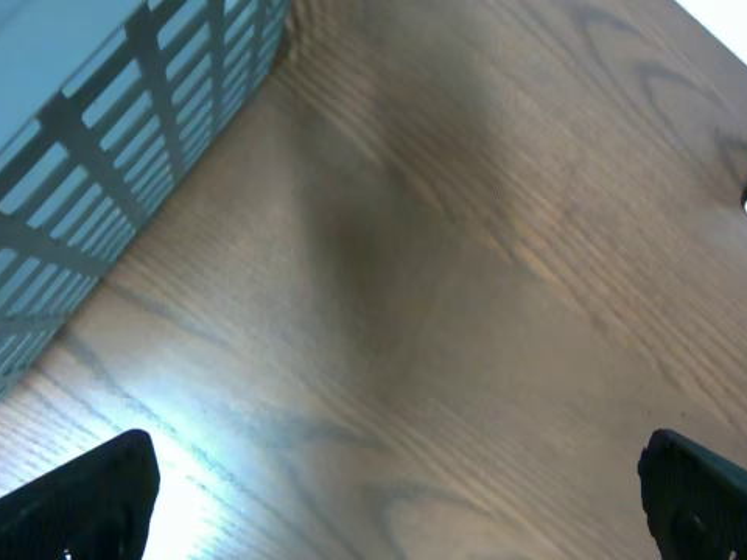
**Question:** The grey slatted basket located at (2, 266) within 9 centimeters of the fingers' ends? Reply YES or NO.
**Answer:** NO

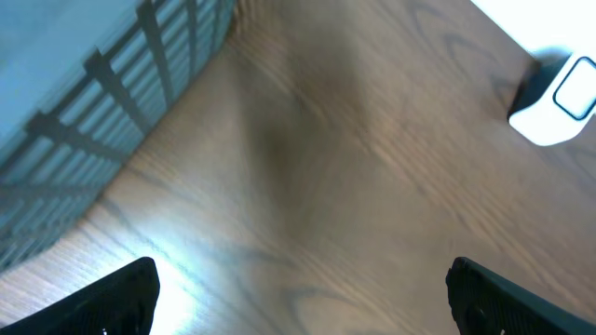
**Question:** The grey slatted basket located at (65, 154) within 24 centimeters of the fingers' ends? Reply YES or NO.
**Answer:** YES

